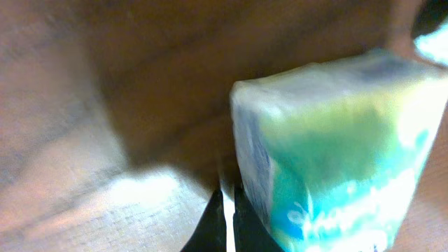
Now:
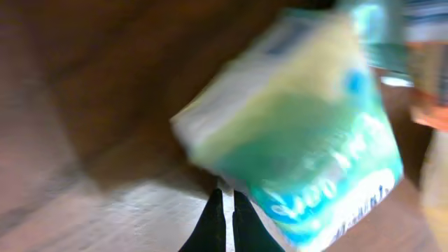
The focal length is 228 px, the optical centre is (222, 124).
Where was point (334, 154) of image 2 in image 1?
moved
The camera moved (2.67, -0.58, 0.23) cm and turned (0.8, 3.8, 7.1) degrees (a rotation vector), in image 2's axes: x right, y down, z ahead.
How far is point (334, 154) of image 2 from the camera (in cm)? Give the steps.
In image 1: it moved, so can't triangulate
Estimated depth ≈ 6.2 cm
